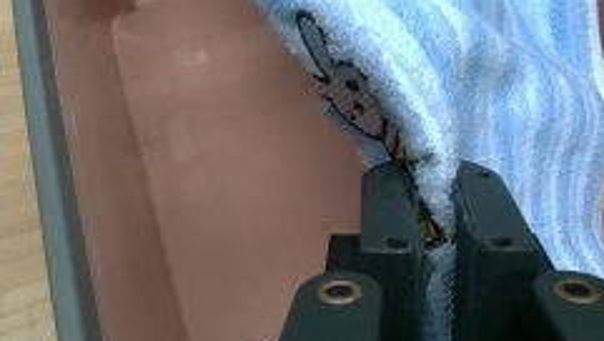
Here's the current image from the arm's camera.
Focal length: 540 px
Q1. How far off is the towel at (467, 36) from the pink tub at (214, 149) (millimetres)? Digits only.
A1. 139

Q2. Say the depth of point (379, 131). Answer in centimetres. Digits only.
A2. 10.6

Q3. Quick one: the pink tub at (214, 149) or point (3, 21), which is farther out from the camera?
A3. point (3, 21)

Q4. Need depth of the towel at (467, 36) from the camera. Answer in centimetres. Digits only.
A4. 11.2

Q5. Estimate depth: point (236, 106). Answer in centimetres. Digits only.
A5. 24.2

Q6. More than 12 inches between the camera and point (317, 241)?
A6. nope

